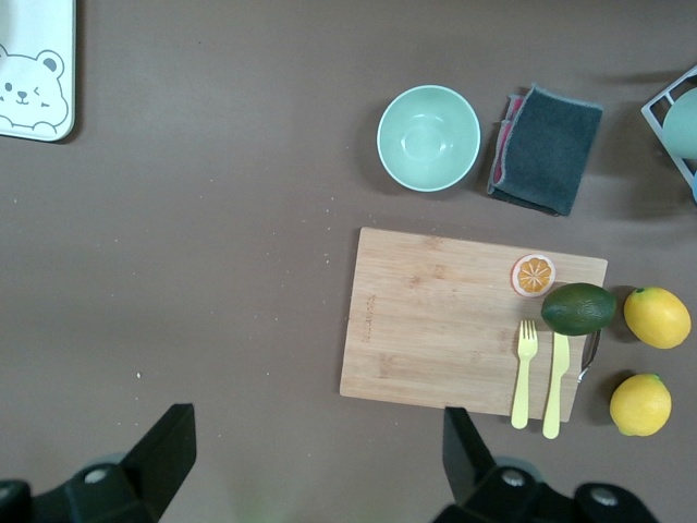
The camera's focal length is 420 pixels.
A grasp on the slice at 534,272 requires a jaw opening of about 5.7 cm.
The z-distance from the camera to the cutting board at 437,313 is 56.6 cm.
